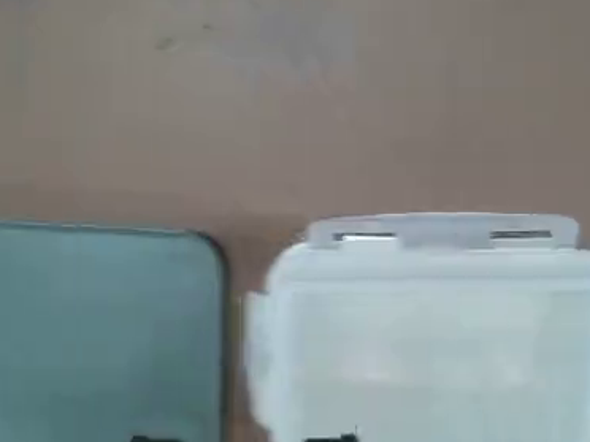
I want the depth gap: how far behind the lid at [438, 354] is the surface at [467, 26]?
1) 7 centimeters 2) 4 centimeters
1
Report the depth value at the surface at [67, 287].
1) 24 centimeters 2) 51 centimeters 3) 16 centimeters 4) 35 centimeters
2
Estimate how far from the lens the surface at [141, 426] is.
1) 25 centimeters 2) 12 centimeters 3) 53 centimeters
3
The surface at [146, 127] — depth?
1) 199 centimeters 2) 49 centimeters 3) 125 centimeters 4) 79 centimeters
2
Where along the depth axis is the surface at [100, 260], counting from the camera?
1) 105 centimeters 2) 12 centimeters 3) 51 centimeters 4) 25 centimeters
3
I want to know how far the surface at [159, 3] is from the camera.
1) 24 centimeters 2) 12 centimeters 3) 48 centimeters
3
